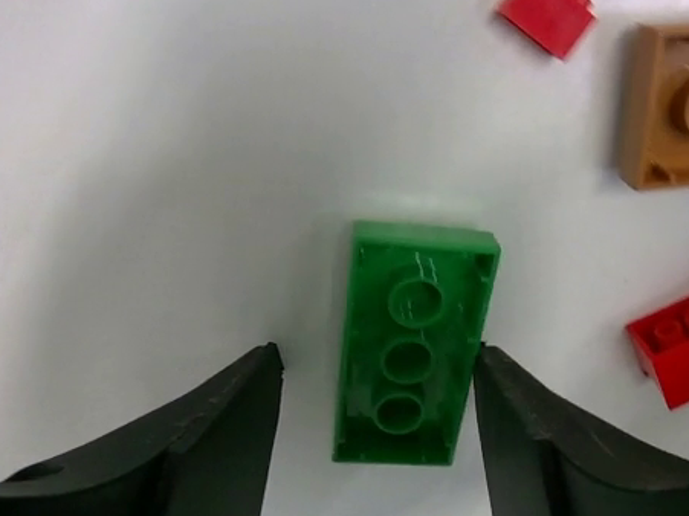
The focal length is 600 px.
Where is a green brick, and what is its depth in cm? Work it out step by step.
Location: (420, 281)
Edges: (344, 339), (477, 351)
Size in pixels = √((477 - 344)² + (351 - 339)²) = 134 px
True size ≈ 3.0 cm
Distance = focal length · true size / size in pixels = 600 · 3.0 / 134 = 13.4 cm
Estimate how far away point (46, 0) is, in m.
0.109
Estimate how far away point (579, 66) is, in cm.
12.2
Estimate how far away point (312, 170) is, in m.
0.128
